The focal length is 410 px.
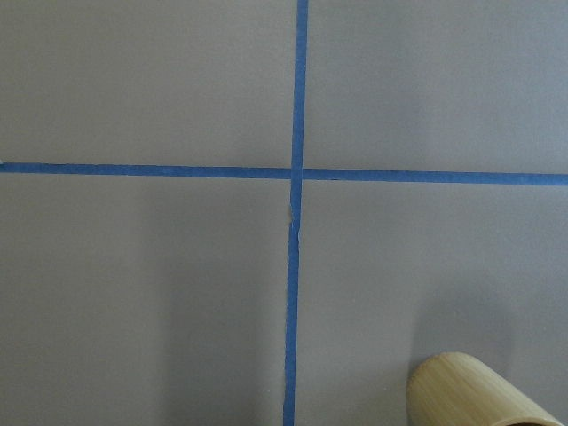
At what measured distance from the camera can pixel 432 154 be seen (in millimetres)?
371

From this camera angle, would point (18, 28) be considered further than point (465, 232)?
Yes

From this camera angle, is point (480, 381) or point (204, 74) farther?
point (204, 74)

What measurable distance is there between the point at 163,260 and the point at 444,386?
0.840 ft

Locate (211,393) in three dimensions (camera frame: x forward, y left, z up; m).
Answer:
(0.371, 0.066, -0.165)

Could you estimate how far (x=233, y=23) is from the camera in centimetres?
38.4

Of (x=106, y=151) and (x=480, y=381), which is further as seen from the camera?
(x=106, y=151)

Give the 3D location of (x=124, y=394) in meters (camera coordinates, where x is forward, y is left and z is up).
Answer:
(0.374, 0.147, -0.167)

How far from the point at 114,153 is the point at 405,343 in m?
0.318

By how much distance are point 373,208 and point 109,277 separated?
0.821 ft

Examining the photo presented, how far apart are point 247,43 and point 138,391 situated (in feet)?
1.105

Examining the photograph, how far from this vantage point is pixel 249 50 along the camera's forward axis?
0.383m

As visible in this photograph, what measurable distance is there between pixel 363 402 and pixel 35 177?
0.367 meters

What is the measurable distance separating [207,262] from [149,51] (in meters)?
0.205

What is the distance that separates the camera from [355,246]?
0.371m

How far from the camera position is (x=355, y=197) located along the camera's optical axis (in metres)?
0.372

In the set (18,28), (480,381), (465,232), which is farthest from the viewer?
(18,28)

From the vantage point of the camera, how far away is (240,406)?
0.369 meters

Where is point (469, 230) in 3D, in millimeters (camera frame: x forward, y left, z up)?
(366, -164, -17)

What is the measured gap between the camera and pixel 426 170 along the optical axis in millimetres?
370

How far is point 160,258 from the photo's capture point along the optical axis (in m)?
0.378

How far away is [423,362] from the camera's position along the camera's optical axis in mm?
362

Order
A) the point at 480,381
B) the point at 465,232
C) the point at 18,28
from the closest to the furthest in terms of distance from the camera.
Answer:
the point at 480,381 < the point at 465,232 < the point at 18,28
